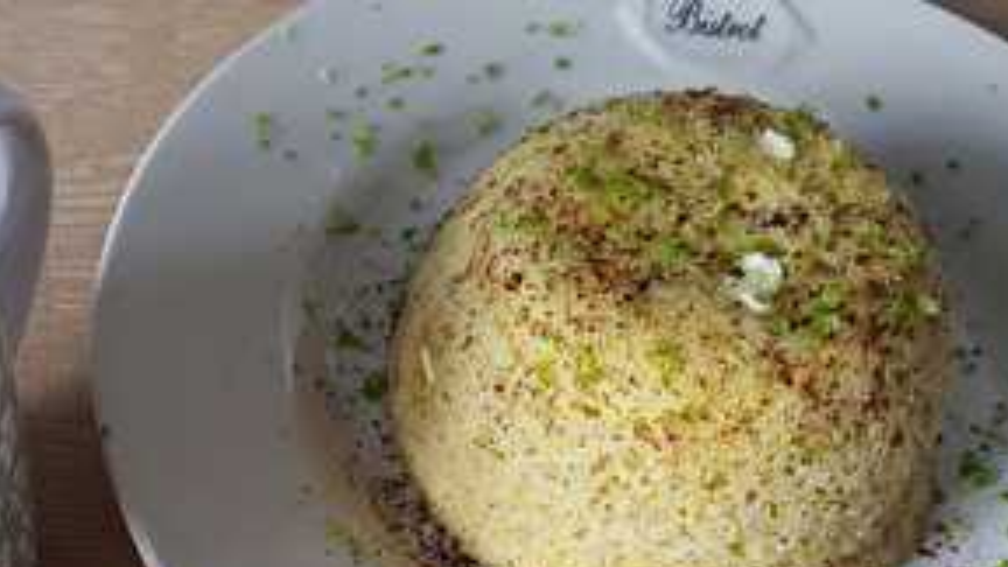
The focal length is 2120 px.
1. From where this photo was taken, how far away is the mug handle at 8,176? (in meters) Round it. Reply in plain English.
The distance from the camera to the mug handle at 8,176 is 0.31 meters.
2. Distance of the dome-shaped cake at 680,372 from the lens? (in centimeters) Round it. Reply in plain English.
In camera coordinates, the dome-shaped cake at 680,372 has a depth of 32 centimeters.
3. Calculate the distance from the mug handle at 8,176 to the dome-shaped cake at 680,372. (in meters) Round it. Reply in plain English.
The Euclidean distance from the mug handle at 8,176 to the dome-shaped cake at 680,372 measures 0.10 meters.
